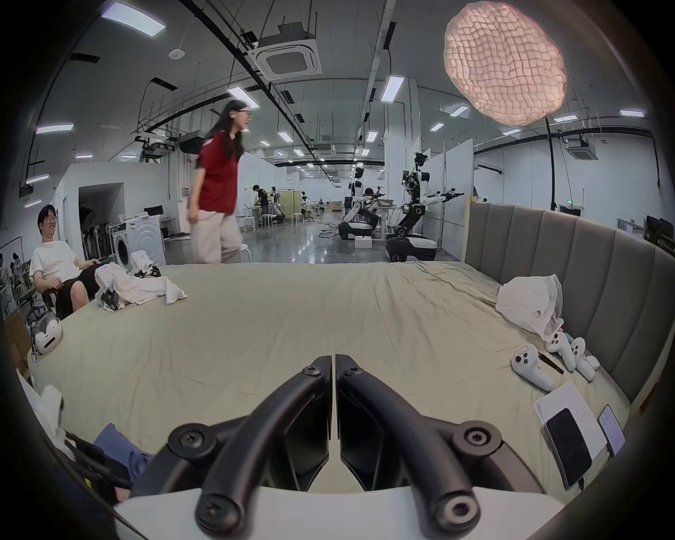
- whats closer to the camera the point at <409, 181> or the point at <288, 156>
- The point at <409, 181>
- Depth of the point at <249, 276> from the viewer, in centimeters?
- 82.4 cm
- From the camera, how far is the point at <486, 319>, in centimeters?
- 47.5 cm
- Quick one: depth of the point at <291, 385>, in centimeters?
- 6.9 cm
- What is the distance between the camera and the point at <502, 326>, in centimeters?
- 43.0 cm
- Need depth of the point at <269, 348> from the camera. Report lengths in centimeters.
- 40.6 cm
